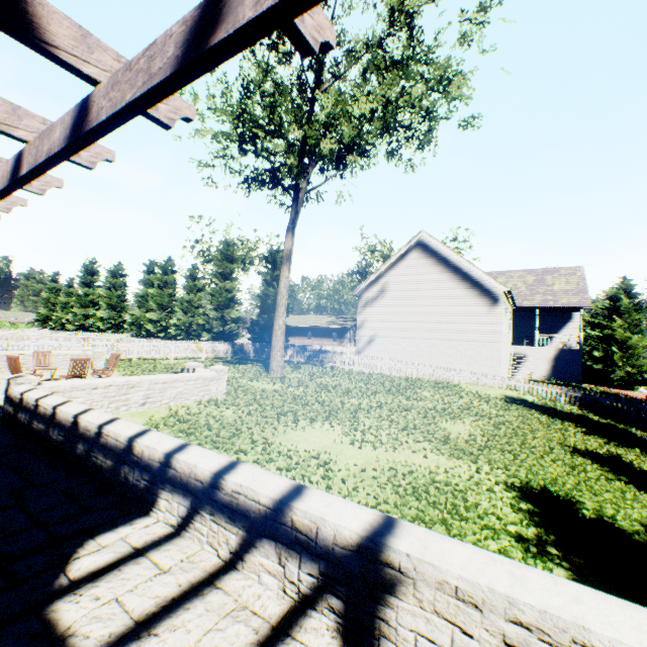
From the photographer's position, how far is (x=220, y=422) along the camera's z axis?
25.6 feet

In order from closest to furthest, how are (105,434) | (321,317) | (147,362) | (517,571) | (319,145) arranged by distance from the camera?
(517,571) → (105,434) → (319,145) → (147,362) → (321,317)

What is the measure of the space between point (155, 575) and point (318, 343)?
52745 mm

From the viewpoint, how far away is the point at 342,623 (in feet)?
7.61

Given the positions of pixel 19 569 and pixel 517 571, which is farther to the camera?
pixel 19 569

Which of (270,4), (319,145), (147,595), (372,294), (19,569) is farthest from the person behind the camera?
(372,294)

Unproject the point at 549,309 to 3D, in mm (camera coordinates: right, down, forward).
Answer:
(19305, -1166, 27641)

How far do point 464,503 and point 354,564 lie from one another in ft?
12.8

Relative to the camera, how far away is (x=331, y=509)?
8.16ft

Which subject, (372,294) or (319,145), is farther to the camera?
(372,294)

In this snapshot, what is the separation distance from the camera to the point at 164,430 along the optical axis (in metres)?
6.89

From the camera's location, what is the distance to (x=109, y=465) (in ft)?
13.9

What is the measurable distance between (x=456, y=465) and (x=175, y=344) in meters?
21.8

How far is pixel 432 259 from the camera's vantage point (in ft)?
75.8

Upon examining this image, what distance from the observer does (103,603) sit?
8.10ft

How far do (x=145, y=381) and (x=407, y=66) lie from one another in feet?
60.3

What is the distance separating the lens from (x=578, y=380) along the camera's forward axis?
85.3 feet

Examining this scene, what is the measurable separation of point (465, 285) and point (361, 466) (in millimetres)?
18591

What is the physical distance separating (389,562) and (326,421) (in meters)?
6.85

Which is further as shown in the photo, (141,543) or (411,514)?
(411,514)

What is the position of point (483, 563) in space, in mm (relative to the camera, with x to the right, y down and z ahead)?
(959, 1437, 1936)

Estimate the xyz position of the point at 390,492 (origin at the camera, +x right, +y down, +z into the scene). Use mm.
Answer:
(1111, 2799, 5348)

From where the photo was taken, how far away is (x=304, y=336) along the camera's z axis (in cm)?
5722
